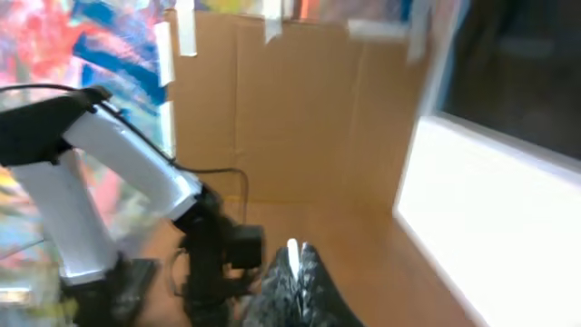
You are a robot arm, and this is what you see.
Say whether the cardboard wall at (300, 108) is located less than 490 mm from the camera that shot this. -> No
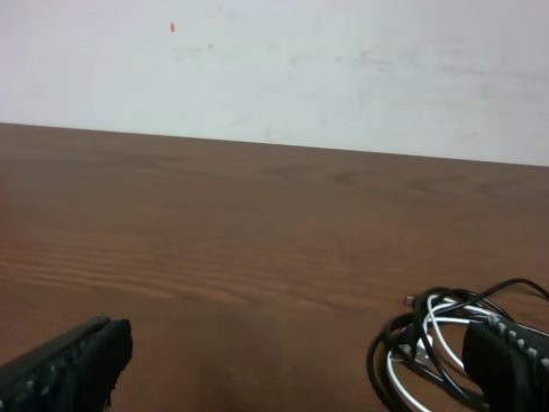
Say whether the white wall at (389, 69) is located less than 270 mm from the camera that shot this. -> No
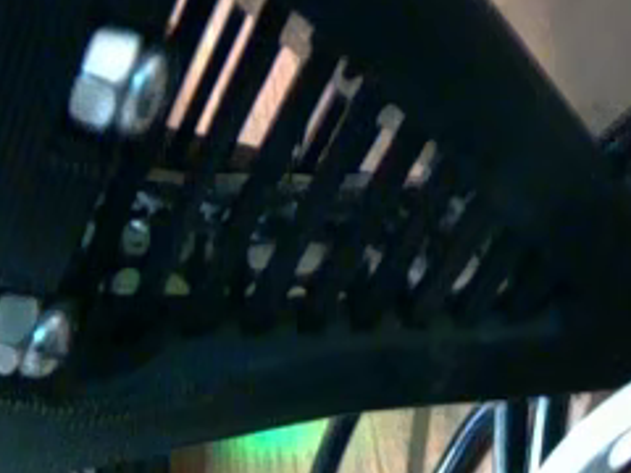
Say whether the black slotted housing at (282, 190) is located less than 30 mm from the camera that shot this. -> No
